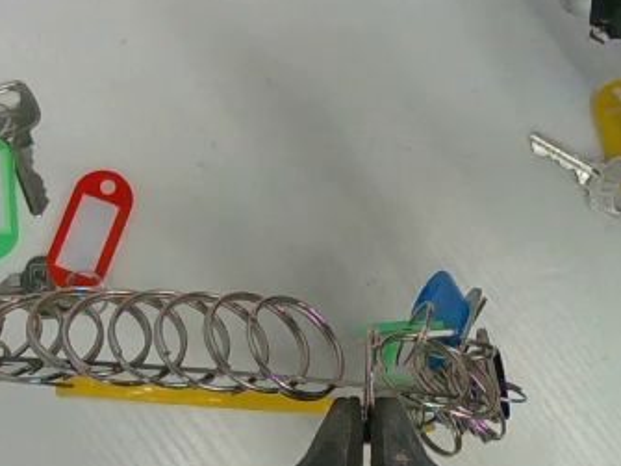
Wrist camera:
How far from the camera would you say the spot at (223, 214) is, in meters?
roughly 0.294 m
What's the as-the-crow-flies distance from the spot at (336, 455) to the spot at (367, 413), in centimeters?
roughly 2.7 cm
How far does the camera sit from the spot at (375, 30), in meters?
roughly 0.310 m
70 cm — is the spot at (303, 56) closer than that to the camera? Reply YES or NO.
YES
